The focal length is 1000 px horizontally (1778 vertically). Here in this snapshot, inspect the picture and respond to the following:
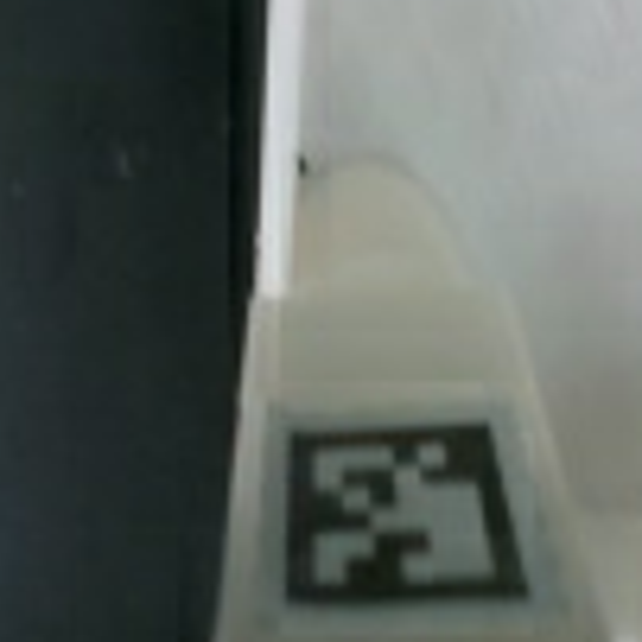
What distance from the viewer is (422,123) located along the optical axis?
0.15 m

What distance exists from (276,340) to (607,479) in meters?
0.08

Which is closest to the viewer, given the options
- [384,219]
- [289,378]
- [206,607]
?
[289,378]

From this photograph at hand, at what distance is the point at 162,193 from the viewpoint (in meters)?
0.15

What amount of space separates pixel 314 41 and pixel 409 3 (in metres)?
0.01

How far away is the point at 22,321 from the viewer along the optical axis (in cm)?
15.4

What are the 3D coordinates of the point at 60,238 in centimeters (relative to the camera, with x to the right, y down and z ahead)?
(-3.9, -0.7, 15.2)

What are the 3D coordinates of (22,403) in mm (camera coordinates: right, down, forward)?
(-46, 7, 156)

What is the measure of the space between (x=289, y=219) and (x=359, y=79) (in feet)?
0.11

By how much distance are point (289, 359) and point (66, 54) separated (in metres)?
0.06

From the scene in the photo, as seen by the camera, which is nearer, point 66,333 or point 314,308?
point 314,308

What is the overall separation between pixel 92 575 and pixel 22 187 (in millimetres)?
37

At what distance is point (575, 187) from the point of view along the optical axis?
5.99 inches

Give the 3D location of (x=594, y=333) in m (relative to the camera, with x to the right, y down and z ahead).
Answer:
(0.043, 0.001, 0.157)

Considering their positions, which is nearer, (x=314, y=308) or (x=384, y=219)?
(x=314, y=308)

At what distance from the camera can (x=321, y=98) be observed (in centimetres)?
14.8

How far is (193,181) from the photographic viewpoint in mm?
151

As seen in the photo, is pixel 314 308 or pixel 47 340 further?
pixel 47 340

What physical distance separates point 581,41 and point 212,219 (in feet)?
0.19

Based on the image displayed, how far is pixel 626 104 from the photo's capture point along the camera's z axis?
150mm

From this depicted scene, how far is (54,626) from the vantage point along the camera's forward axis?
0.539ft

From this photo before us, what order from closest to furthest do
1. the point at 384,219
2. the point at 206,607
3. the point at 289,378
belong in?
the point at 289,378 < the point at 384,219 < the point at 206,607

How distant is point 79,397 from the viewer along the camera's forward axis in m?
0.16
